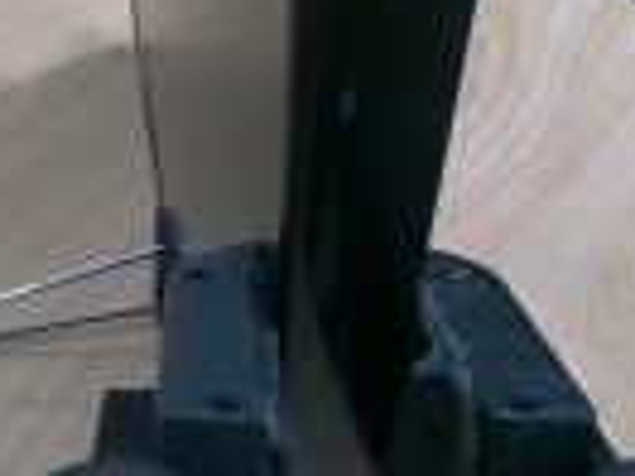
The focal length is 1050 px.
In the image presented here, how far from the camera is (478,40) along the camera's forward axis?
0.527 m

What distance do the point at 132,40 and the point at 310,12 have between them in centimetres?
35.1

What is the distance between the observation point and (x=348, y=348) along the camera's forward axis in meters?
0.093

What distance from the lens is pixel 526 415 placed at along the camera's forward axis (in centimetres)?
8.0

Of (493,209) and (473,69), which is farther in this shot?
(473,69)

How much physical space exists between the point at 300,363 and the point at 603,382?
304mm

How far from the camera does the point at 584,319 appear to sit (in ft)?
1.314

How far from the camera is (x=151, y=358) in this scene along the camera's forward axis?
30.3cm

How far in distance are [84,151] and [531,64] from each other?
0.256 metres

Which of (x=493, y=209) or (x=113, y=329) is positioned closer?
(x=113, y=329)

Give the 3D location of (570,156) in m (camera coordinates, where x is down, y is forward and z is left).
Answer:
(-0.035, 0.481, -0.111)

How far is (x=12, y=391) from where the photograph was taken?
0.907 feet

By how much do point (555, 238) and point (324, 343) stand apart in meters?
0.352

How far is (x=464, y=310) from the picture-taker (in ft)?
0.322

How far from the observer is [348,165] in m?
0.083

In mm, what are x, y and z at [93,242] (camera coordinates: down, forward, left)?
(2, 329, 72)
